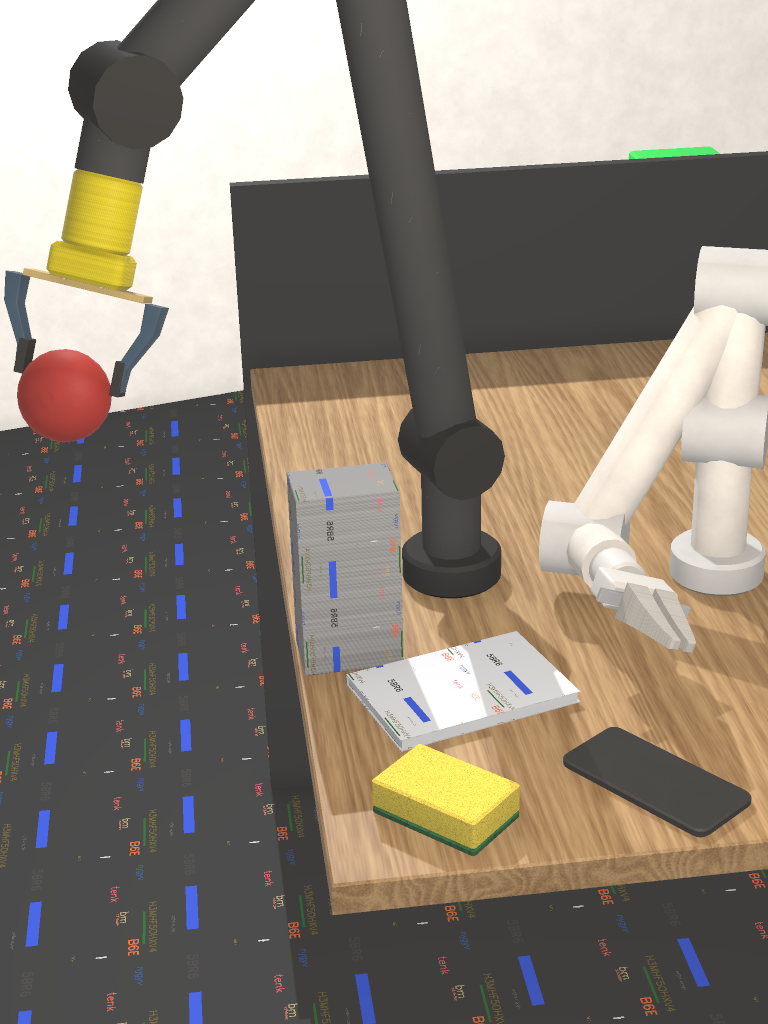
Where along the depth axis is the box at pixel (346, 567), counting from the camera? Approximately 1.47 m
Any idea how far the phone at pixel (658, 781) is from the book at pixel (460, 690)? Approximately 0.21 m
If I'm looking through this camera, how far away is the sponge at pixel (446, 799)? Approximately 1.27 m
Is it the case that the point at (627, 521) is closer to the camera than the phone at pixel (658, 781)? No
